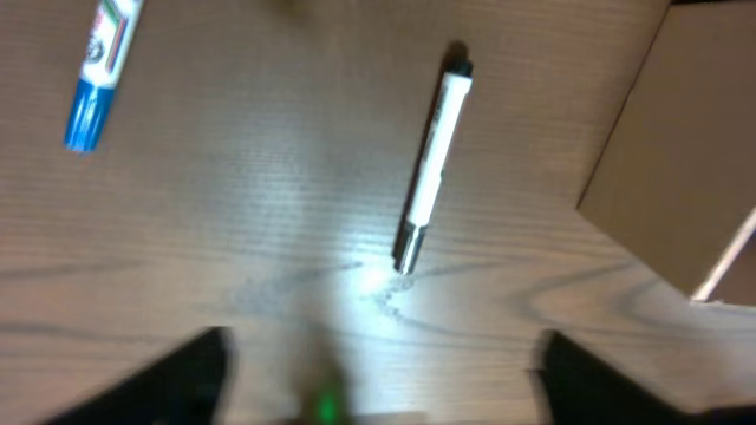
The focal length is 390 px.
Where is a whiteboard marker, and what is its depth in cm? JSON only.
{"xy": [457, 76], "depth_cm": 20.6}
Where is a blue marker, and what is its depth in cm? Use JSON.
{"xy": [116, 17], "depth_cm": 17.4}
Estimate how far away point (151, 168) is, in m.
0.220
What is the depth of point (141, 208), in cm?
23.0
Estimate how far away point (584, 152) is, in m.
0.253
